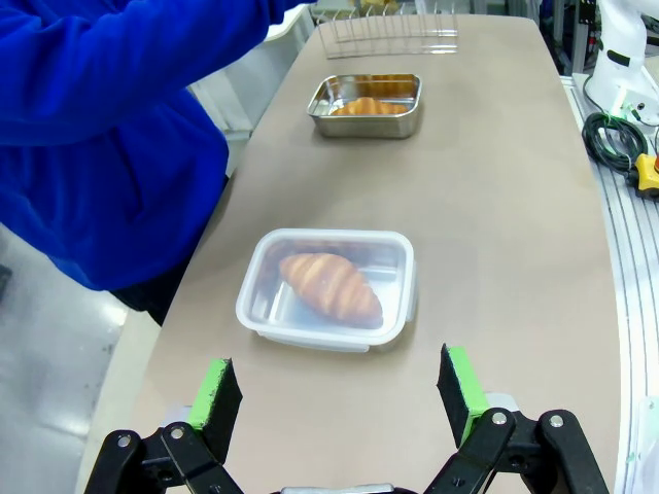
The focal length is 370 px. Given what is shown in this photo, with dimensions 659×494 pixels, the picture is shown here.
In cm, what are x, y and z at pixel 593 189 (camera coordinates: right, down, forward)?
(38.3, -9.1, 44.3)

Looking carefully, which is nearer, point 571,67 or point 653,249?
point 653,249

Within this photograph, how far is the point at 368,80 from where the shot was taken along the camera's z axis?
0.625m

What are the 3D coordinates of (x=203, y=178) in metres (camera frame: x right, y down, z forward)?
(-0.200, -0.117, 0.559)

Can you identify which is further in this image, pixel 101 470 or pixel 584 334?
pixel 584 334

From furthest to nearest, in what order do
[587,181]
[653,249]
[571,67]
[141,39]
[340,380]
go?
[571,67] → [653,249] → [587,181] → [340,380] → [141,39]

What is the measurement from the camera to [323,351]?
0.423m

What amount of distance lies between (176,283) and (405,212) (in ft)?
1.250

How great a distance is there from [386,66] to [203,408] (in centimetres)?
77.2

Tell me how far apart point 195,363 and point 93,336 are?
164.4 centimetres

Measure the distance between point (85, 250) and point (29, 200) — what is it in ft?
0.361

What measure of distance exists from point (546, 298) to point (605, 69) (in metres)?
0.617

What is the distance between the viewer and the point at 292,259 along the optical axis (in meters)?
0.459

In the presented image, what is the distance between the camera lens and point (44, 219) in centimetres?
36.4

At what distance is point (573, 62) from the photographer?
1.395m

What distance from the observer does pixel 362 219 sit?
51.2 cm

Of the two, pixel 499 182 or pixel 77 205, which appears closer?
pixel 77 205

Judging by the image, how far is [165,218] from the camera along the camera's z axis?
0.508 metres

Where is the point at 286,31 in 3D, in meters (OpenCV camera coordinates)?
(-0.130, -0.665, 0.982)

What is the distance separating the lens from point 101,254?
17.43 inches

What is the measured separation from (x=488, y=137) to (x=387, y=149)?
0.166 meters

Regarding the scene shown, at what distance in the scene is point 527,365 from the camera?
352 mm

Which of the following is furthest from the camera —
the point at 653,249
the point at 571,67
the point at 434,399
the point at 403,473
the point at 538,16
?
the point at 571,67
